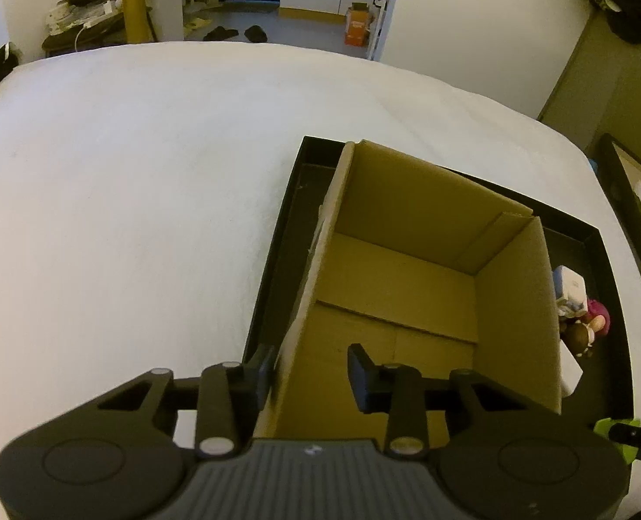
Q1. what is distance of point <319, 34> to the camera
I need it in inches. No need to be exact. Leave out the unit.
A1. 71

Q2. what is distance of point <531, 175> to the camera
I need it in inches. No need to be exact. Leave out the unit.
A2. 16

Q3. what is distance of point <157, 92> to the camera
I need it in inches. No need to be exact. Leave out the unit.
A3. 16

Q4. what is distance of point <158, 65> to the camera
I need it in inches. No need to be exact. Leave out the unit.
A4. 18

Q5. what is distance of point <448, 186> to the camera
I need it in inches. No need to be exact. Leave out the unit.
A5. 8

